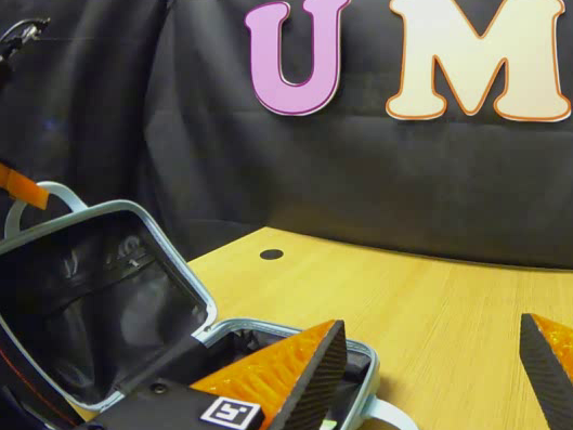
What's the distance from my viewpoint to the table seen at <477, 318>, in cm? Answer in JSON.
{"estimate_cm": 47.1}
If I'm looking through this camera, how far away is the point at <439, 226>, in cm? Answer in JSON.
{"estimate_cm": 65.9}
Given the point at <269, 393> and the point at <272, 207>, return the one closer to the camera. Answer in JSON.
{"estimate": "point at <269, 393>"}
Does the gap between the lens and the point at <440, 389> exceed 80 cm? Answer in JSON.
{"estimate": false}
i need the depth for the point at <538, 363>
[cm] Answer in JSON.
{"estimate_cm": 9.5}
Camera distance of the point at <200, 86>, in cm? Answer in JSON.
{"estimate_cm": 88.3}
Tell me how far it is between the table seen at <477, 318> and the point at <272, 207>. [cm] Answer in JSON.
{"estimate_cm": 57.6}
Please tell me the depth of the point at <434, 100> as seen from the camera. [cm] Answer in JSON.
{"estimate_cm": 57.1}
